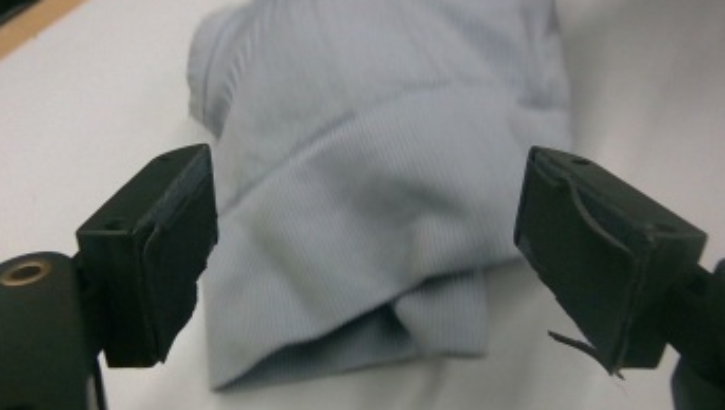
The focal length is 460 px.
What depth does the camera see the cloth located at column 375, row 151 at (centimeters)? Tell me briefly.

15 cm, roughly.

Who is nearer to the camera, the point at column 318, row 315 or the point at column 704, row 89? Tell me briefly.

The point at column 318, row 315 is nearer the lens.

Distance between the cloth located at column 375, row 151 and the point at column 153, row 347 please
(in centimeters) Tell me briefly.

About 9 cm.

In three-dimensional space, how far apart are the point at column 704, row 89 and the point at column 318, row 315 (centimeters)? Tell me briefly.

~21 cm

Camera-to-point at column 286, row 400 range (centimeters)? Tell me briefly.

Depth: 16 cm.

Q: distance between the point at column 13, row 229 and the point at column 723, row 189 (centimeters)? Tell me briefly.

Just about 33 cm.

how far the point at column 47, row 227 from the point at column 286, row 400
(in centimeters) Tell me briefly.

Close to 16 cm.

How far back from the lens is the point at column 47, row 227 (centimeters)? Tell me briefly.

I'd say 22 cm.

